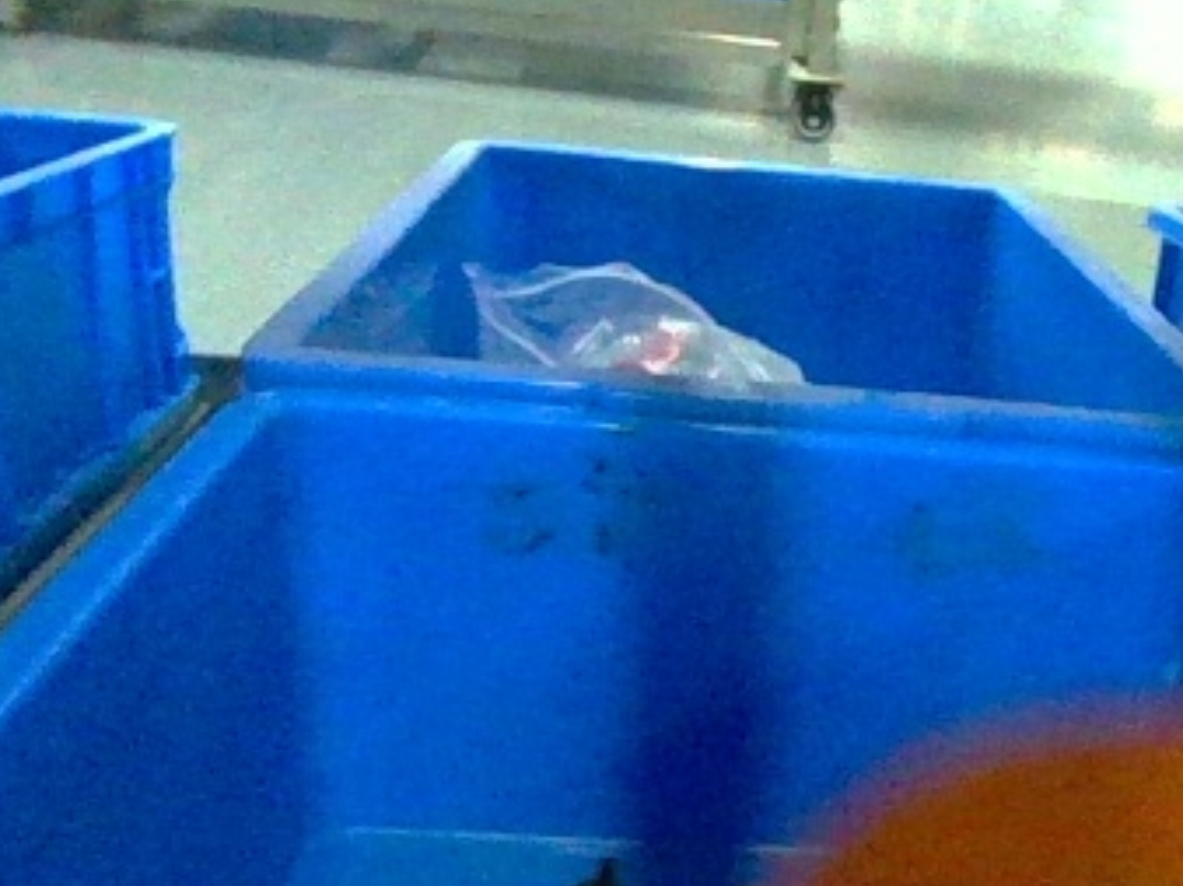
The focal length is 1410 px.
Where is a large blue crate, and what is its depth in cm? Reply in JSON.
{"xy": [939, 313], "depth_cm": 92.0}
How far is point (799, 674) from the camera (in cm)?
48.1
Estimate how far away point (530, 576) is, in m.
0.456
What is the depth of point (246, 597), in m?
0.397
